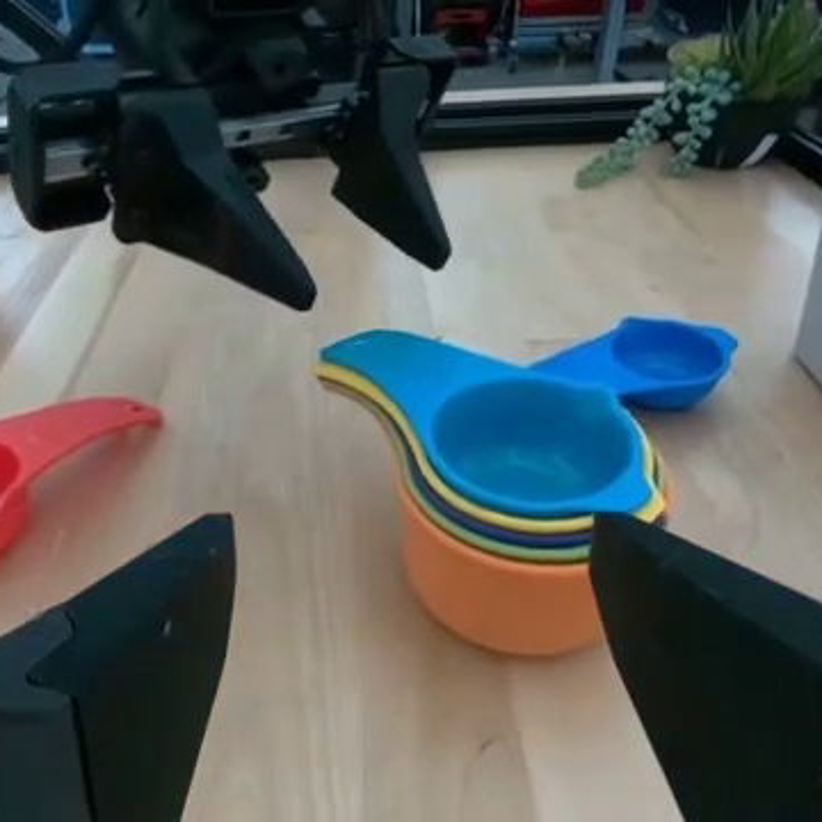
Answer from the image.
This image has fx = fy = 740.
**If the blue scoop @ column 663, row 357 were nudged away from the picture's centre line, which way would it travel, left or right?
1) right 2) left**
1

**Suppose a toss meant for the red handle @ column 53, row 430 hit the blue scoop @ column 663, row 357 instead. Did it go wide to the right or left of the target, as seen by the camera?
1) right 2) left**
1

